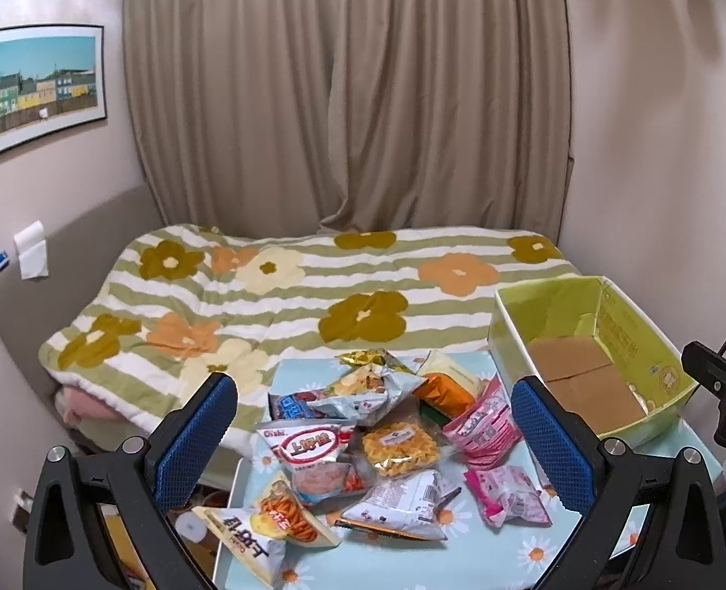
| closest between the spot at pixel x=294, y=487 and the spot at pixel x=137, y=254 | spot at pixel x=294, y=487 |
| farther target (the spot at pixel x=222, y=105, the spot at pixel x=427, y=557) | spot at pixel x=222, y=105 |
| the spot at pixel x=360, y=420 camera depth (metres) | 0.385 |
| the spot at pixel x=222, y=105 distance from the spot at pixel x=498, y=264 (metres) | 1.443 |
